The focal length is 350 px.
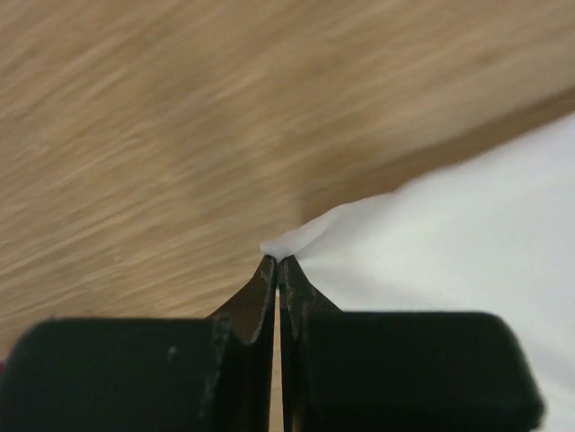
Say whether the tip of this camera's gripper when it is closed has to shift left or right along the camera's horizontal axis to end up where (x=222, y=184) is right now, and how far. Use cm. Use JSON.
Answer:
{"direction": "left", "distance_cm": 3.3}

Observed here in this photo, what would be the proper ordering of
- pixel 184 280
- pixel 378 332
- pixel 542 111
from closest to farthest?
1. pixel 378 332
2. pixel 542 111
3. pixel 184 280

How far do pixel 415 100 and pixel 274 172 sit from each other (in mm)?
76

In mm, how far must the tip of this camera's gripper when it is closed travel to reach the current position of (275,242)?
40

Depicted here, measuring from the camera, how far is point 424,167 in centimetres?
16.7

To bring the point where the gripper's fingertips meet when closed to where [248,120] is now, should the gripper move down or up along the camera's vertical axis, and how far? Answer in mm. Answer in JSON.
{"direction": "up", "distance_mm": 68}

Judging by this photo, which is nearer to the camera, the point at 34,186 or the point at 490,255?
the point at 490,255

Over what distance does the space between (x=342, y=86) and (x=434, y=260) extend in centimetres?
9.5

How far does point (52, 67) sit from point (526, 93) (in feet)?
0.80

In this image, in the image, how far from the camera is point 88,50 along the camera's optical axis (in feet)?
0.62

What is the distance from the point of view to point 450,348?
0.108ft

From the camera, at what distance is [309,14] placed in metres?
0.16

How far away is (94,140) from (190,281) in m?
0.10

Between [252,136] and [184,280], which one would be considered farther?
[184,280]

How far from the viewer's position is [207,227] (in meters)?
0.20

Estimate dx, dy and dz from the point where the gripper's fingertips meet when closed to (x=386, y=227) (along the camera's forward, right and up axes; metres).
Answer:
(0.025, 0.052, 0.014)

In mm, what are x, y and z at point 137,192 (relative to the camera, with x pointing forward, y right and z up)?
(208, -89, 15)

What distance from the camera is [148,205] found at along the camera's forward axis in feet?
0.68

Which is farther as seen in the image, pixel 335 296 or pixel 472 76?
pixel 335 296

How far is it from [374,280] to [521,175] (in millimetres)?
83

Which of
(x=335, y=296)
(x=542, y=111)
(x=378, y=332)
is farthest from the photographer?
(x=335, y=296)

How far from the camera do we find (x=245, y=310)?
87 millimetres

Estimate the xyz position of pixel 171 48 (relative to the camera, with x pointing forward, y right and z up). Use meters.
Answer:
(0.179, -0.060, 0.087)

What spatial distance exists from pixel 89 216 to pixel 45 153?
0.151 ft

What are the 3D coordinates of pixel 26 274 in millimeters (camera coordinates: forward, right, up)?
(248, -186, -40)

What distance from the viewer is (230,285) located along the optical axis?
0.21 metres

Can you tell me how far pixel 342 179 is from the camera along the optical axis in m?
0.18
